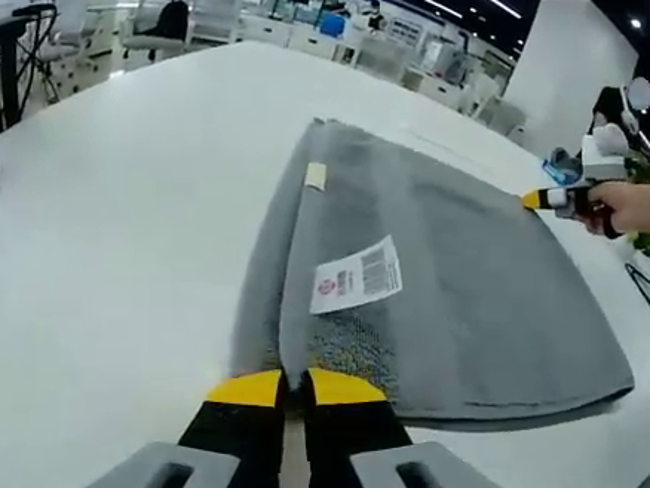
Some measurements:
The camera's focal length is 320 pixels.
distance from pixel [543, 275] to the small cream tag at pixel [315, 177] is roughly 24.7 centimetres
distance from the white table at pixel [98, 252] to the white barcode label at pixel [356, 275] is roughly 13.9 centimetres
From the lens, pixel [543, 275] is about 26.2 centimetres away.
Relative to the camera, the small cream tag at pixel [315, 177] sits at a depth of 24.7 centimetres.
The white barcode label at pixel [356, 275] is at a depth of 16.0 centimetres.
The distance from the camera to the white table at pixel [98, 252] is 13.7 centimetres.
Pixel [209, 330] is at a depth of 13.3 centimetres.
Looking through the camera, pixel [505, 97] is about 320.1 centimetres away.
